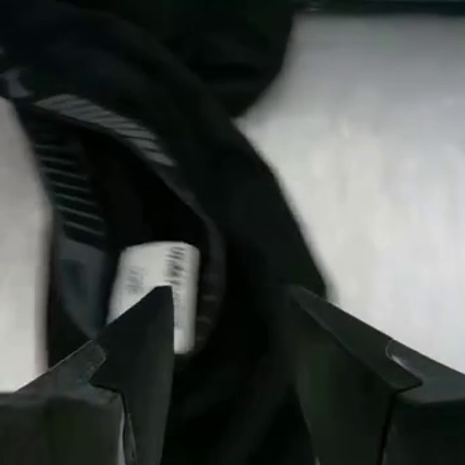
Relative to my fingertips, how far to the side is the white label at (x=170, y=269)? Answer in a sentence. To line the gripper up with the white label at (x=170, y=269), it needs to move 1.8 centimetres to the left.
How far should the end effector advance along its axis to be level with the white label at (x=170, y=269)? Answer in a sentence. Looking down the gripper's axis, the fingertips are behind the white label at (x=170, y=269) by 8.5 centimetres.
